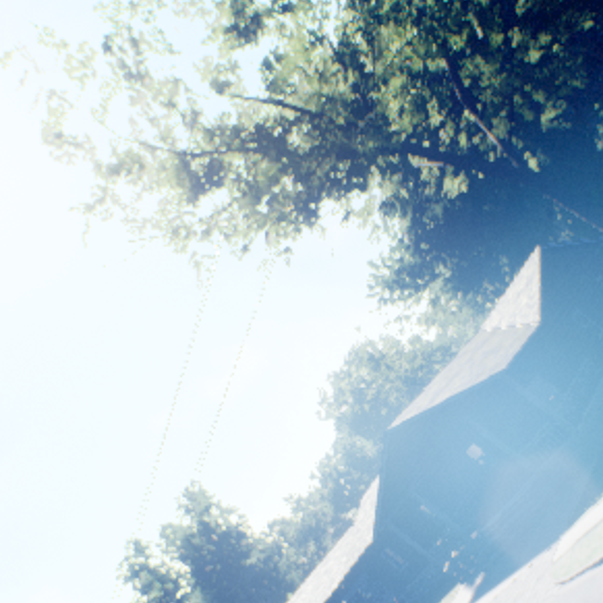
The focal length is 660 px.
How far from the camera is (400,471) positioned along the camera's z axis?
2711 cm

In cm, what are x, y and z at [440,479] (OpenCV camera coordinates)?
(724, 921, 3241)

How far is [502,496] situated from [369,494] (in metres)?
14.7

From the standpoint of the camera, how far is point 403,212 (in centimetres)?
4500

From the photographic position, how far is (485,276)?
51793 mm

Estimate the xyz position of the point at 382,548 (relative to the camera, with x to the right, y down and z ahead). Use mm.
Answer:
(4800, 14455, 36549)

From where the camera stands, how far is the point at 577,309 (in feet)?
94.3

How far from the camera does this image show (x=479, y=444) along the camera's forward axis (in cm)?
3034

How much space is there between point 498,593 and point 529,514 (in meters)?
3.78

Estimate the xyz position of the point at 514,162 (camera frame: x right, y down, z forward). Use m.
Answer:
(6.59, -4.04, 20.46)

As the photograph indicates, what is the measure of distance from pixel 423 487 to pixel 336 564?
65.1ft

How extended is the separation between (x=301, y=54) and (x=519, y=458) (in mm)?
15241

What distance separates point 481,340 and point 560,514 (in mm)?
11778

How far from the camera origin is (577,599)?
1302 centimetres

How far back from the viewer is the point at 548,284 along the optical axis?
29.5 metres

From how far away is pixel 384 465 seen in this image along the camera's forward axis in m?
26.8

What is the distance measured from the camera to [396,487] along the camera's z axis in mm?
27578
